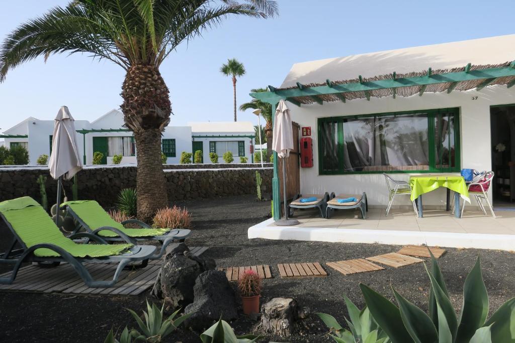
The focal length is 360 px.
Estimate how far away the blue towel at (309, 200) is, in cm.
735.2
